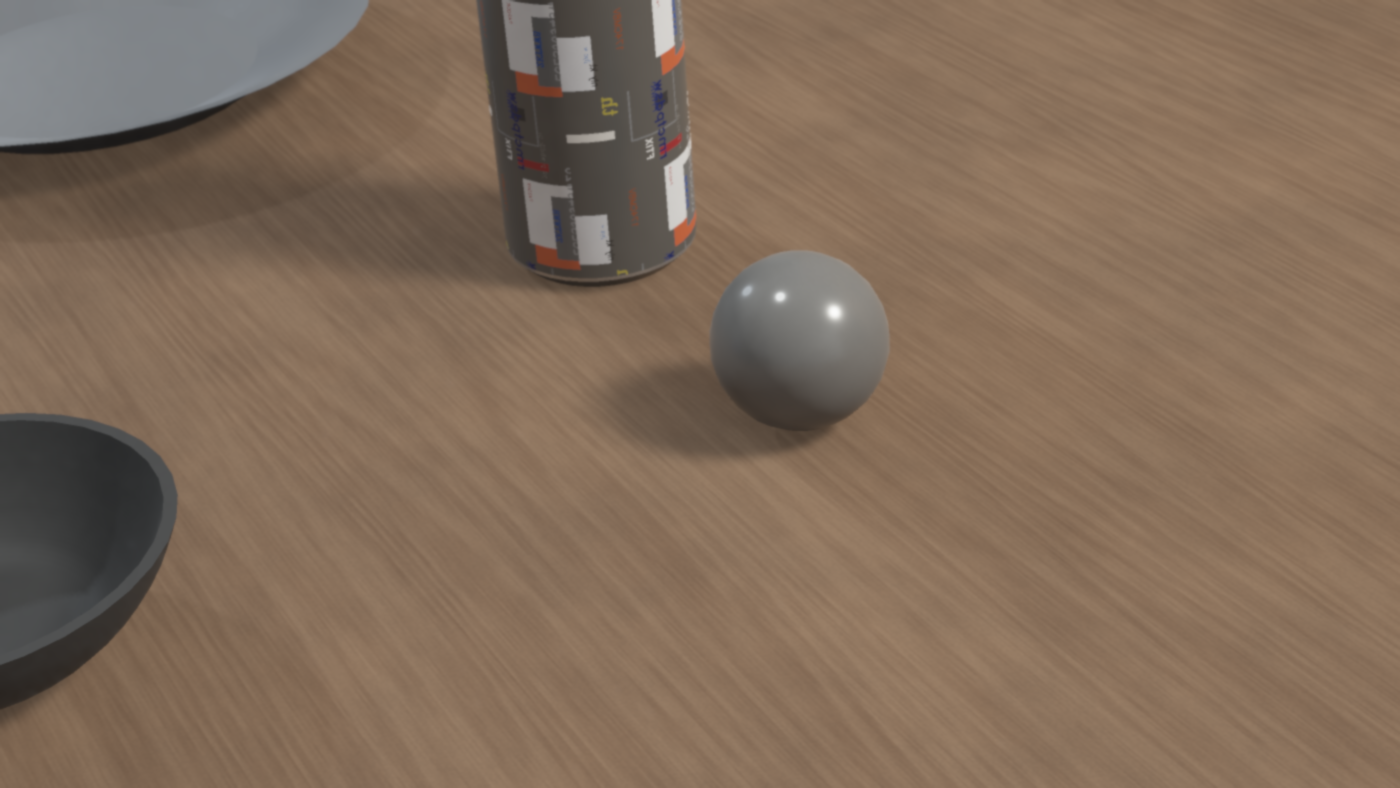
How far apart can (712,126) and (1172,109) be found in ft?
0.459

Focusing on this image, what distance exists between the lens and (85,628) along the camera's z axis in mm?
422

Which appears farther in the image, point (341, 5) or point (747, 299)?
point (341, 5)

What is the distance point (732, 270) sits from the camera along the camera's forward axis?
22.93 inches

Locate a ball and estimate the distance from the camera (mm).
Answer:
(799, 340), 487 mm

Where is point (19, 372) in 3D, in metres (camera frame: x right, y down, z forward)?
(-0.178, -0.006, 0.560)

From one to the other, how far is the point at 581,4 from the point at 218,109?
0.194m

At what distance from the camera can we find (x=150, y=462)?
468 millimetres

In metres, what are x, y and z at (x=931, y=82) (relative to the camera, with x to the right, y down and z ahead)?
(0.073, -0.098, 0.676)

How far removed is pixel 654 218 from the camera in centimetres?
57.0

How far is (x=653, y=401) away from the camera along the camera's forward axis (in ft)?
1.737

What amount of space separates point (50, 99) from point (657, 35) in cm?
25.0

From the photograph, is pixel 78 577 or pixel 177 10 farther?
pixel 177 10

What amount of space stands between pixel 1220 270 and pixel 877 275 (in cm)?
9.1

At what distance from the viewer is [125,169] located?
0.658 m

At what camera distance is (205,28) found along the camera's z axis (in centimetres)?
73.8

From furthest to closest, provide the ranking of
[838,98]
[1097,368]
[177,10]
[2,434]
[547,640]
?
[177,10]
[838,98]
[1097,368]
[2,434]
[547,640]

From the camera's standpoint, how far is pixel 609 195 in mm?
560
